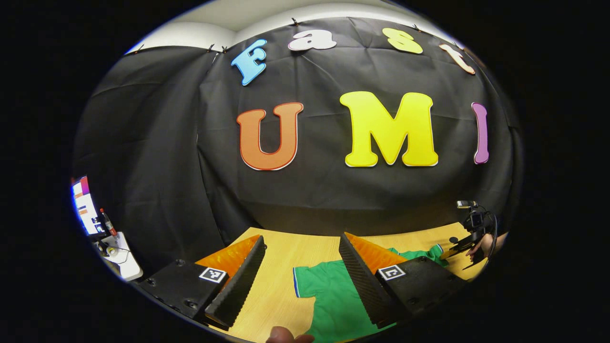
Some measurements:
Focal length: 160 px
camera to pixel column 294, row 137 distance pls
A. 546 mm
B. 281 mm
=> A
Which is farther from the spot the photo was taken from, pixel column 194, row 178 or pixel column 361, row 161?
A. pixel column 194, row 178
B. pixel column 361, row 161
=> A
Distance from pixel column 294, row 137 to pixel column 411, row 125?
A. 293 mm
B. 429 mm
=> B
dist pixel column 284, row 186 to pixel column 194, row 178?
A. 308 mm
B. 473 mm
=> B
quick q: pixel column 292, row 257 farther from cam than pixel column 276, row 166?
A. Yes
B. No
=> B
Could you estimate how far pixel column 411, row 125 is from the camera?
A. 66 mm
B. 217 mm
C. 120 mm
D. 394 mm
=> D
